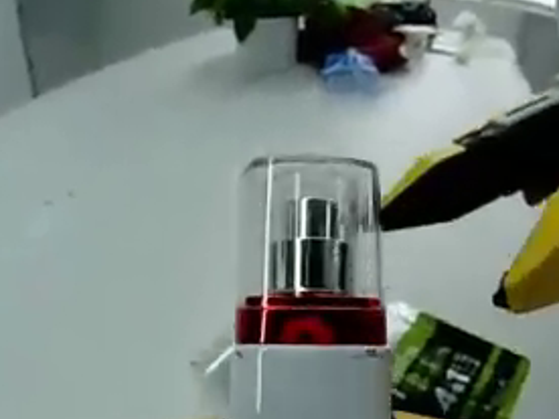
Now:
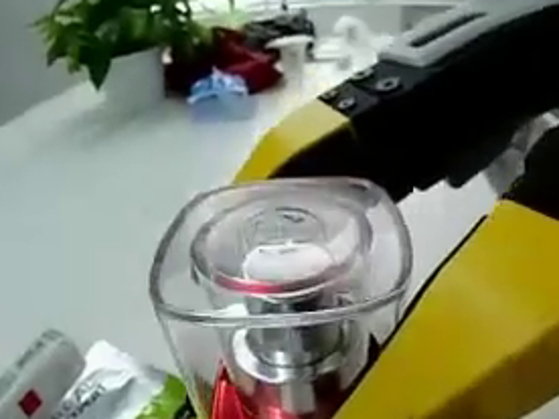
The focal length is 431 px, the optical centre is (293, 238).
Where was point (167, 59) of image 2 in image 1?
[301, 26]
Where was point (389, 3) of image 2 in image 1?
[508, 5]
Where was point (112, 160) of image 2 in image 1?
[251, 111]
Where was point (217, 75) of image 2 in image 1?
[352, 53]
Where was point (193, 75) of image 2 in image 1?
[327, 48]
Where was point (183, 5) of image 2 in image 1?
out of view
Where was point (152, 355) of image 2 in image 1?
hidden
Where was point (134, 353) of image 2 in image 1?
hidden
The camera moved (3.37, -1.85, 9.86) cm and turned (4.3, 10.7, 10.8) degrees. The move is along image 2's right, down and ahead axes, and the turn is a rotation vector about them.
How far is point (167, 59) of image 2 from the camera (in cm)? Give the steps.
In image 1: (301, 26)
Lens distortion: too large to triangulate
Estimated depth ≈ 84.9 cm
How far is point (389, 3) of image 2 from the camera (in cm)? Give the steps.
In image 1: (508, 5)
Lens distortion: too large to triangulate
Estimated depth ≈ 171.7 cm
